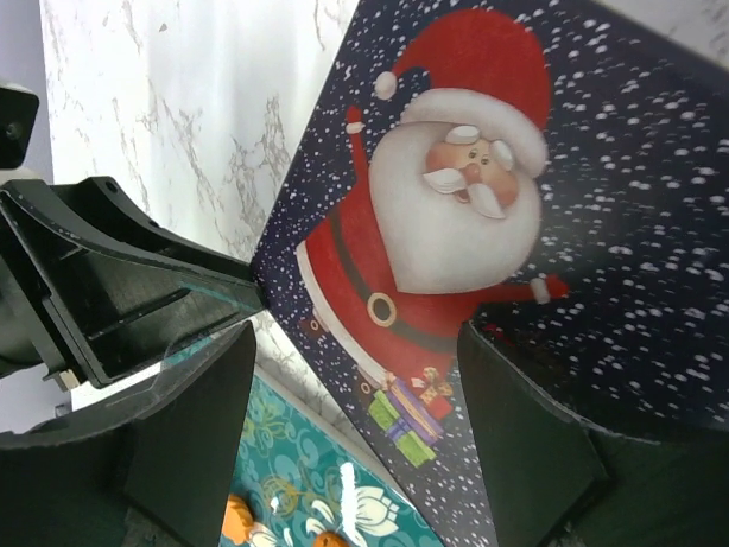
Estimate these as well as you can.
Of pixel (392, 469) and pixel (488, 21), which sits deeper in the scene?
Pixel (392, 469)
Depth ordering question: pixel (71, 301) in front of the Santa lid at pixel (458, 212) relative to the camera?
No
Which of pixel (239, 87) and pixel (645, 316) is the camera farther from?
Pixel (239, 87)
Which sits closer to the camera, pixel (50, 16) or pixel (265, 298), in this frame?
Pixel (265, 298)
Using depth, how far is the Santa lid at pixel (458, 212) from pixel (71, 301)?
17.5cm
